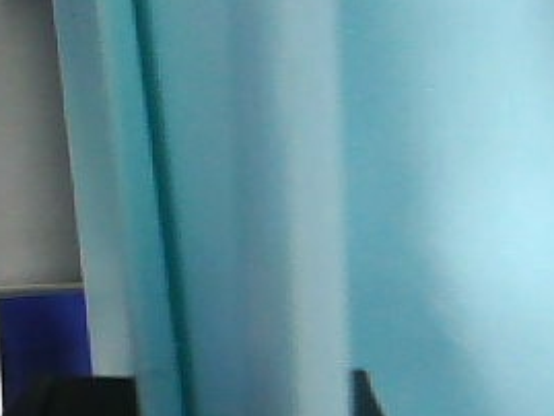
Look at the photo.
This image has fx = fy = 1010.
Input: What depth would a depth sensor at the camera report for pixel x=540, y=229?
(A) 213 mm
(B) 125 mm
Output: A
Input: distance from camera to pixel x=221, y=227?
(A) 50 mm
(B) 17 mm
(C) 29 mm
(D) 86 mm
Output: D
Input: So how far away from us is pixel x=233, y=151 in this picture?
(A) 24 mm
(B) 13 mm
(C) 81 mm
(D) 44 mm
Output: C
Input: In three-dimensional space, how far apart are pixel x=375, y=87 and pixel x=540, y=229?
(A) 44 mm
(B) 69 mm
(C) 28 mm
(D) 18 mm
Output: A
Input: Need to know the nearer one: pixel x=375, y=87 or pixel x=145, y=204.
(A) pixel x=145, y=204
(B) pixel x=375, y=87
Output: A
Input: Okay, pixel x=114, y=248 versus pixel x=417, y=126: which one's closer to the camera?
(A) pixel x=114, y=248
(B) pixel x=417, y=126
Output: A
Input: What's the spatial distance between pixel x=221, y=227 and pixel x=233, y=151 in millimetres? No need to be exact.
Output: 8 mm.
